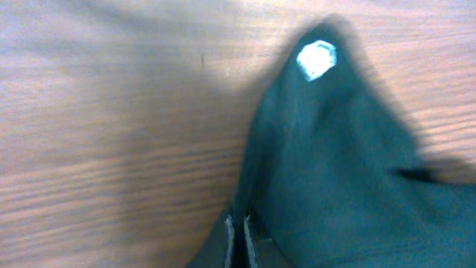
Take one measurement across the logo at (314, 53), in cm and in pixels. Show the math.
Physical size ≈ 2.3 cm
Opposite edges: (309, 44), (325, 72)
Apparent size = √((325 - 309)² + (72 - 44)²) = 32 px
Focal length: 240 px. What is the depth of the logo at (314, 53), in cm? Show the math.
Depth = focal length · physical size / apparent size = 240 · 2.3 / 32 = 17.2 cm
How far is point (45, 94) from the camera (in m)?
0.136
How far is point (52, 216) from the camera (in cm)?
12.2
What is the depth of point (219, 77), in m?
0.152
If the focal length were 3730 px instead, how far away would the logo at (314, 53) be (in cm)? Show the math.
Depth = focal length · physical size / apparent size = 3730 · 2.3 / 32 = 268.1 cm
